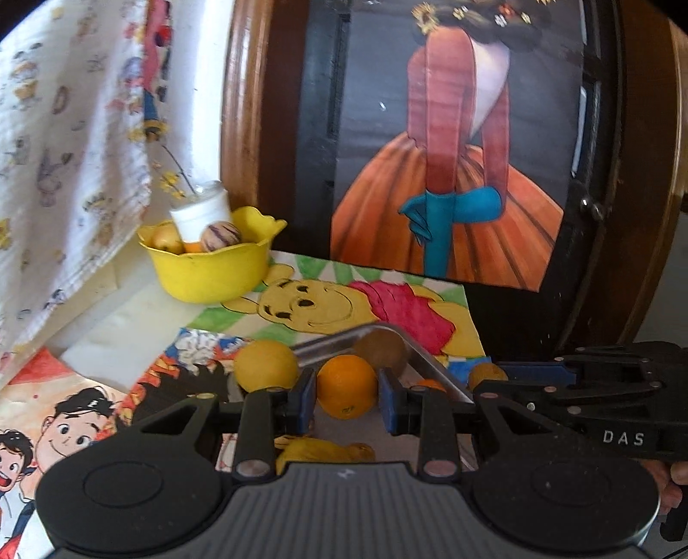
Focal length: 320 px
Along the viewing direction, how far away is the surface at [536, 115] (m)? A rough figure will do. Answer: Roughly 0.58 metres from the viewpoint.
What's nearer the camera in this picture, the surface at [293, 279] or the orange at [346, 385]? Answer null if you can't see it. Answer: The orange at [346, 385].
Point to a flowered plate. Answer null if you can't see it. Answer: null
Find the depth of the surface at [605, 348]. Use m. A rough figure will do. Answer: 0.17 metres.
